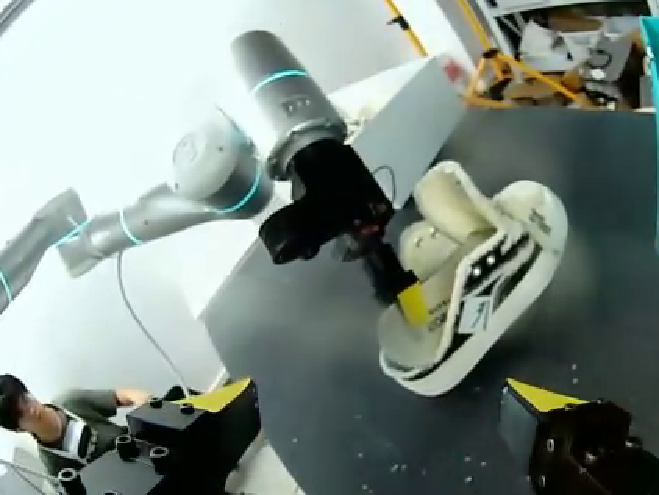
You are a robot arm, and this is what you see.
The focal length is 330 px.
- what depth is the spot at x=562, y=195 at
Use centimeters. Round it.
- 32 centimeters
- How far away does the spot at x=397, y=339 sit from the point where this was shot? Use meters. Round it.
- 0.28 meters
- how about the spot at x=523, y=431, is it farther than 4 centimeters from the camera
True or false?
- true
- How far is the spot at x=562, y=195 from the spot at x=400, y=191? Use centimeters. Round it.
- 26 centimeters
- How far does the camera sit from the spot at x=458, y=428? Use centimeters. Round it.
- 25 centimeters
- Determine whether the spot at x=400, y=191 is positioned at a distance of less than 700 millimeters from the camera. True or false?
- true
